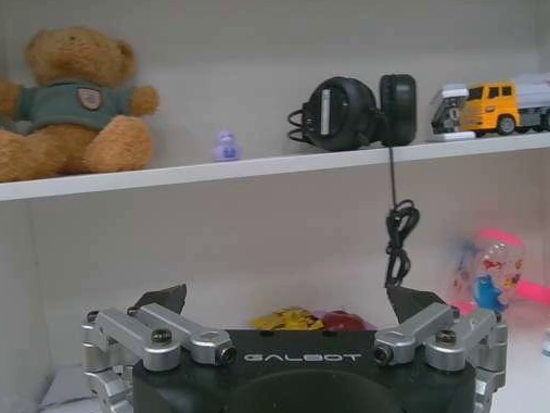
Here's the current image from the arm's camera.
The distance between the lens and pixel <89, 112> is 560 mm.
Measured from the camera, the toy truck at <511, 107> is 682 mm away.
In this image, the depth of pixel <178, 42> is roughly 687 mm.
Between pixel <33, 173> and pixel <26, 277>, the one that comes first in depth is pixel <33, 173>.
